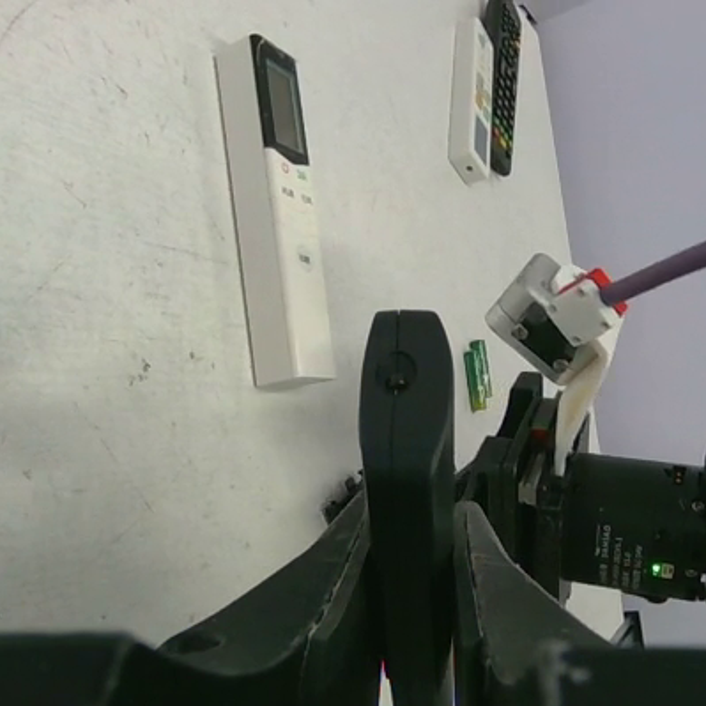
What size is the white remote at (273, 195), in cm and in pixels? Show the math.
Physical size ≈ 15.2 cm
Opposite edges: (254, 35), (297, 385)
Size in the image = sqrt((297 - 254)^2 + (385 - 35)^2) = 353 px
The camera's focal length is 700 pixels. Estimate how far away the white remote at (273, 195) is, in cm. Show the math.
Distance from the camera = focal length * physical size / size in the image = 700 * 15.2 / 353 = 30.1 cm
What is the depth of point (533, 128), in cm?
74.6
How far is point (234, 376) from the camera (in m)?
0.291
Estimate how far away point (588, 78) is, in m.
0.824
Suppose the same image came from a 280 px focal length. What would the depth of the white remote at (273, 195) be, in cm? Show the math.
Distance from the camera = focal length * physical size / size in the image = 280 * 15.2 / 353 = 12.1 cm
